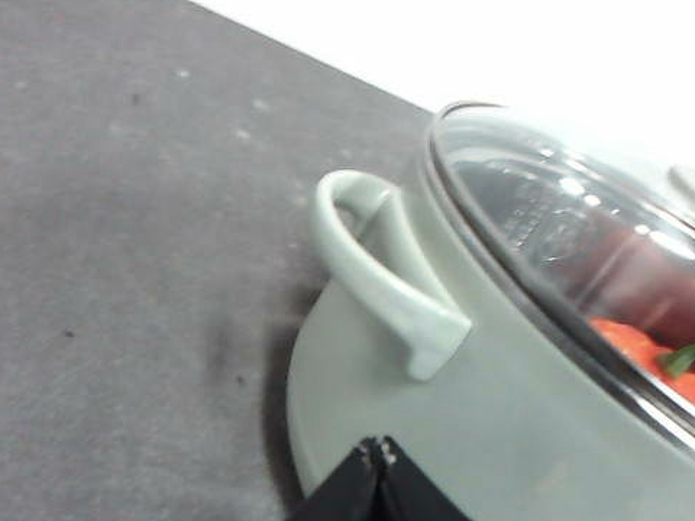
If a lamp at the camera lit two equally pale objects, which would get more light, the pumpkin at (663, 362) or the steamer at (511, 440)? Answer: The steamer.
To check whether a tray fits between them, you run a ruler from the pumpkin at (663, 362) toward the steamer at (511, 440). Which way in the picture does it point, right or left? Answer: Left.
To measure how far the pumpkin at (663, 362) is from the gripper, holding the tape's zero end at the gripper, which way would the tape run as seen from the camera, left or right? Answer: Right.
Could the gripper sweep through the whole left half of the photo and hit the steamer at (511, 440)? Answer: No.
